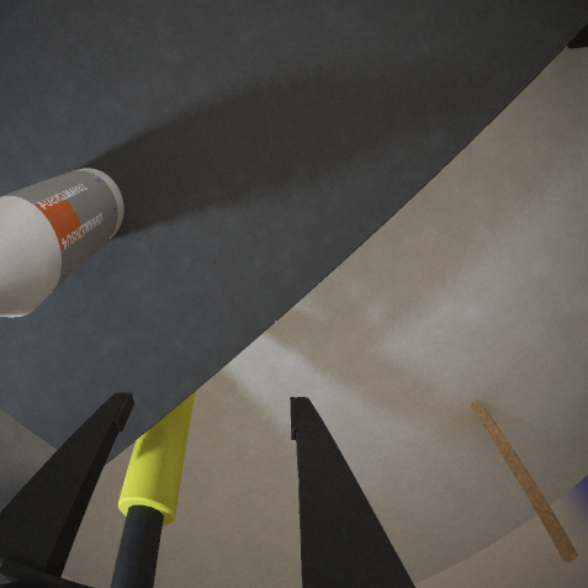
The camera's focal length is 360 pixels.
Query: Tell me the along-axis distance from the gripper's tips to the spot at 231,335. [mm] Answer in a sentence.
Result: Counting only the direction the gripper points, the spot at 231,335 is ahead of the jaw tips by 182 mm.
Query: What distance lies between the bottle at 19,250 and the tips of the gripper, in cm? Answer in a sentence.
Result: Measured from the fingertips, the bottle at 19,250 is 12.0 cm away.
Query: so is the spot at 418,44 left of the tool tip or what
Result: no
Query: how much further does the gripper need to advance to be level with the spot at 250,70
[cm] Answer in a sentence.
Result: The along-axis distance from the fingertips to the spot at 250,70 works out to 18.2 cm.
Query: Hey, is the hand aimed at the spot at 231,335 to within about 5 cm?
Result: no
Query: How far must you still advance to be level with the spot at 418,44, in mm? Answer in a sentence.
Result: The remaining forward travel before the fingers are even with the spot at 418,44 is 191 mm.
